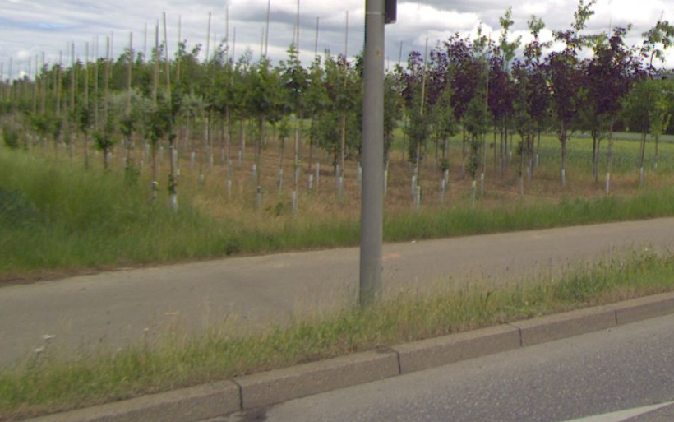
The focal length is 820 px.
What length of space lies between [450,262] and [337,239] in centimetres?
251

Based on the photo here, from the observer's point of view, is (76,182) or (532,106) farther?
(532,106)

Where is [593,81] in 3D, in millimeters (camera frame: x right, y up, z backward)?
(7624, 3678, -23220)

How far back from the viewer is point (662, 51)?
80.9 ft

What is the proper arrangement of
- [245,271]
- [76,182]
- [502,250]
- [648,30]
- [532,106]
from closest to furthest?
1. [245,271]
2. [502,250]
3. [76,182]
4. [648,30]
5. [532,106]

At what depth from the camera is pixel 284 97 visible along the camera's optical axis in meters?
17.1

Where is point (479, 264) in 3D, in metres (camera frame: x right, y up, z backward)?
(1.98, -0.72, -11.24)

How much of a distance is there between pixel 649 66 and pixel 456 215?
34.7 feet

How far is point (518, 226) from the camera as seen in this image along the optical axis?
15448 millimetres

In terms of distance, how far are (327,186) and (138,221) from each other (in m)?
11.2

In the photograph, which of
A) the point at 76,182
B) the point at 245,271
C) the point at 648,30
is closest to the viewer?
the point at 245,271

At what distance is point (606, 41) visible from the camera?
26321mm

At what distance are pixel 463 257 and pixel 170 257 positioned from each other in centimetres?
404

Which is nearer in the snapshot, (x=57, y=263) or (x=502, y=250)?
(x=57, y=263)

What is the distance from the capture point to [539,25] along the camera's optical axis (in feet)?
96.8

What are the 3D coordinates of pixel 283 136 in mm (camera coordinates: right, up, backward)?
(-1455, 2074, -23932)

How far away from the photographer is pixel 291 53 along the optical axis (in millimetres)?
16883

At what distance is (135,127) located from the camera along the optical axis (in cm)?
1625

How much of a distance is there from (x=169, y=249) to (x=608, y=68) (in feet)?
51.9

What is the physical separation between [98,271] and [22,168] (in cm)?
1026

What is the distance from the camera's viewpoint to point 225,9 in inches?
776

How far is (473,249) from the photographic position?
12622 millimetres

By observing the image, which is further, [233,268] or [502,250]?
[502,250]
